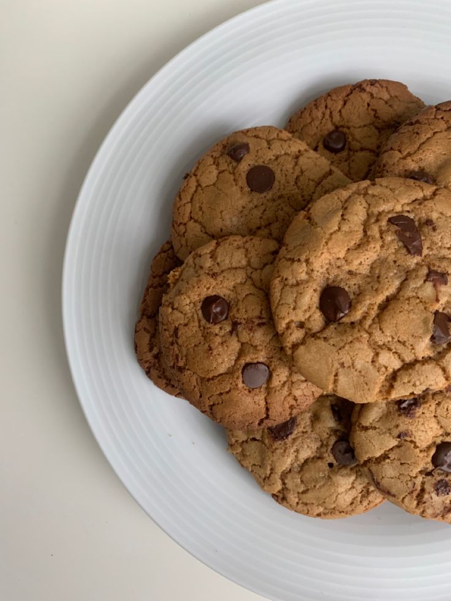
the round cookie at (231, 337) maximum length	7.5 cm
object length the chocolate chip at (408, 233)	1.7 cm
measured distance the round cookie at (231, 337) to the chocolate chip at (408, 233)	7.8 cm
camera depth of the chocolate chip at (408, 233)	27.7 cm
